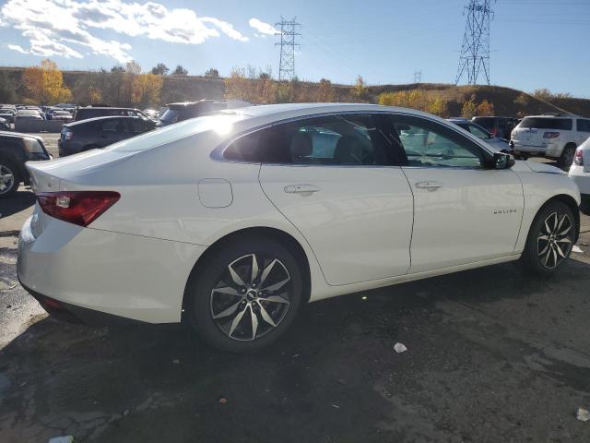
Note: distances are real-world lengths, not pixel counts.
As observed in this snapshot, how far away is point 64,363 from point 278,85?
73.8 m

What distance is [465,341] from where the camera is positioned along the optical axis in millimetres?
3438

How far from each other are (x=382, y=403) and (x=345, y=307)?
4.48 feet

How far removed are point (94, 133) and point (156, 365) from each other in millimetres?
10560

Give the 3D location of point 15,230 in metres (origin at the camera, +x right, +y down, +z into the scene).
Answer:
(-3.65, 0.11, 6.37)

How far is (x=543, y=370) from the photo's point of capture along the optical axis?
3078 millimetres

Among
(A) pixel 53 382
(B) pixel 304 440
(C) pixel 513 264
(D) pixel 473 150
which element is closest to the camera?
(B) pixel 304 440

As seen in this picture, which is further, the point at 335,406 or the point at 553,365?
the point at 553,365

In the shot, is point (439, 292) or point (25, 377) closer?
point (25, 377)

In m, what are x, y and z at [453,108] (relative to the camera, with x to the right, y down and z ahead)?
(22.56, -16.11, 69.62)

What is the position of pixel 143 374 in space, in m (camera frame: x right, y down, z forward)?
(-0.92, 0.93, 2.96)

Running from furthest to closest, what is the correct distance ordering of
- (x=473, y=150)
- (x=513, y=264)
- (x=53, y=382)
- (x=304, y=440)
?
(x=513, y=264)
(x=473, y=150)
(x=53, y=382)
(x=304, y=440)

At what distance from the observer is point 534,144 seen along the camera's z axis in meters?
16.2

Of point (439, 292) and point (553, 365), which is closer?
point (553, 365)

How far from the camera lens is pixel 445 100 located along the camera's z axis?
232 feet

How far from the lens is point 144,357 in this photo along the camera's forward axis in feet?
10.4

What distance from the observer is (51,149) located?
19047 mm

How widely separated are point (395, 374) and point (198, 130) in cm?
201

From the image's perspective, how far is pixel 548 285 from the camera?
15.1 feet

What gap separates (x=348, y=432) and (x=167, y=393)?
105 cm

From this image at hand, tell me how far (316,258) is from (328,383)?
0.81 meters

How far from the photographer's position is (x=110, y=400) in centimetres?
270

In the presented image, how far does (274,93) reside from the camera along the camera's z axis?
222 ft
